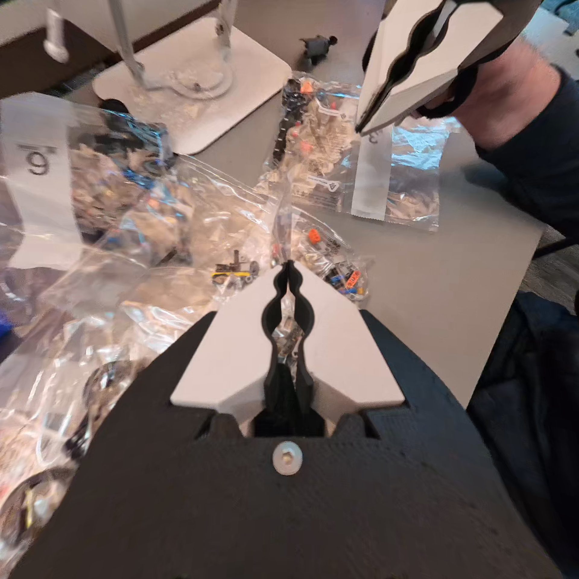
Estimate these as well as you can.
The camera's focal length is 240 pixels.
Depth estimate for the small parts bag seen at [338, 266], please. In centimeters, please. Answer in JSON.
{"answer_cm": 27.2}
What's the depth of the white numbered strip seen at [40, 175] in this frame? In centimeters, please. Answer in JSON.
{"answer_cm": 20.5}
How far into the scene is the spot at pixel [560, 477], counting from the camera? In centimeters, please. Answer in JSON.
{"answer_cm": 29.2}
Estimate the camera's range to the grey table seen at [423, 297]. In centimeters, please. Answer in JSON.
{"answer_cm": 27.6}
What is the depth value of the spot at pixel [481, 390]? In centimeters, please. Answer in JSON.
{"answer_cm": 36.8}
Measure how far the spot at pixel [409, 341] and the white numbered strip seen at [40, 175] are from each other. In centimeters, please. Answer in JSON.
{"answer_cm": 37.4}
